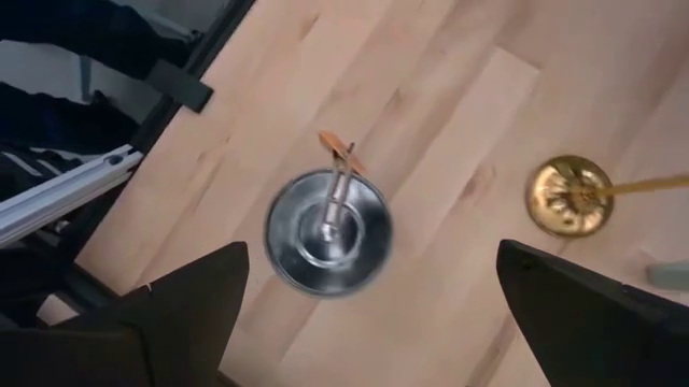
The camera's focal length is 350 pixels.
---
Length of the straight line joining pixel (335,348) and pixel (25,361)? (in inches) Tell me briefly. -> Approximately 10.4 inches.
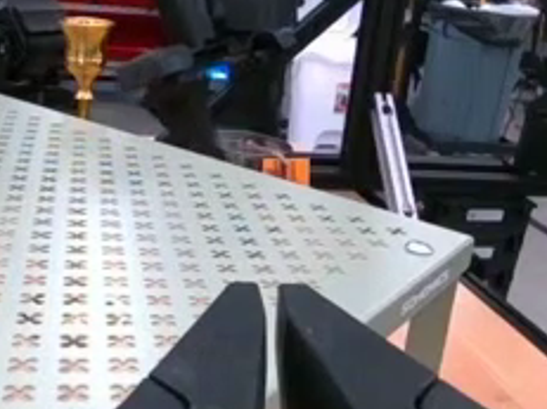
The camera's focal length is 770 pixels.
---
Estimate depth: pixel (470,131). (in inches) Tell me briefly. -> It's 35.8 inches away.
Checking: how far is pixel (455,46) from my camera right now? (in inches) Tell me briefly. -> The camera is 35.3 inches from pixel (455,46).
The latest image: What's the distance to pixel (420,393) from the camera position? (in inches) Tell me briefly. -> Around 2.9 inches.
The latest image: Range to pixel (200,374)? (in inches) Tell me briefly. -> The depth is 3.0 inches.
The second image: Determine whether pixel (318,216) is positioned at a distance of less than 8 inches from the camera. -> No.
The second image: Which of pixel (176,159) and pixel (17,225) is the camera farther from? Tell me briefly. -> I think pixel (176,159).
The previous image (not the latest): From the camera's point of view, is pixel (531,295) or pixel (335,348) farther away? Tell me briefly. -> Probably pixel (335,348).
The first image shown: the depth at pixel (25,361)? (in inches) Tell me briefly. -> It's roughly 1.6 inches from the lens.
